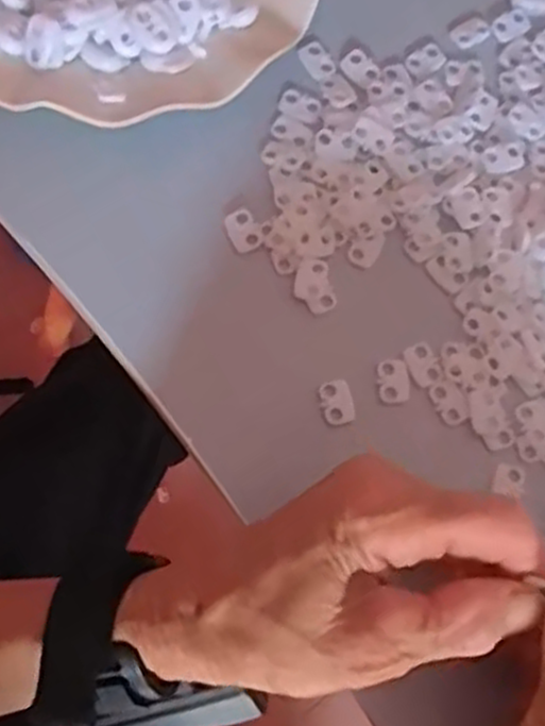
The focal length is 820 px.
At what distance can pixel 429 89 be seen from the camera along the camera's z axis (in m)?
0.374

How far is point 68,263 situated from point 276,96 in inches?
4.66

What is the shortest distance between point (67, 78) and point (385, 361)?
0.177 metres

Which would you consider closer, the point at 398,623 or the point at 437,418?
the point at 398,623

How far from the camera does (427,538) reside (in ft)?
0.820

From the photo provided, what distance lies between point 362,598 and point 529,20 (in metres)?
0.288

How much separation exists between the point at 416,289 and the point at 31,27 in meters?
0.192

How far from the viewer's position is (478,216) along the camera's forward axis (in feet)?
1.160

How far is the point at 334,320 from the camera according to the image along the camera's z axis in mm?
341

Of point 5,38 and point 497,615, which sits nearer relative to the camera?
point 497,615

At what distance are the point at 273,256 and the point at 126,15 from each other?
11.7cm

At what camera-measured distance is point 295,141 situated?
14.23 inches

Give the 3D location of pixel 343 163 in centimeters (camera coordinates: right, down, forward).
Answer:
(3.1, -8.7, 35.6)

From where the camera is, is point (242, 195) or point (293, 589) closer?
point (293, 589)

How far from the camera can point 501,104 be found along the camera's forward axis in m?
0.377

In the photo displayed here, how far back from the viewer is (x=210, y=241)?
34.5 centimetres

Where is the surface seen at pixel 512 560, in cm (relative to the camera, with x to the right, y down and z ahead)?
(7.4, 6.1, 25.5)

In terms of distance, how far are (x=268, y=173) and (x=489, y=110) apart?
0.107m

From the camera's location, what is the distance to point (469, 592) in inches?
9.80

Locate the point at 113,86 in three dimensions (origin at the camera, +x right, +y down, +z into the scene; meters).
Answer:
(-0.067, -0.116, 0.341)

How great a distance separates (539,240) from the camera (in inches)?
13.52
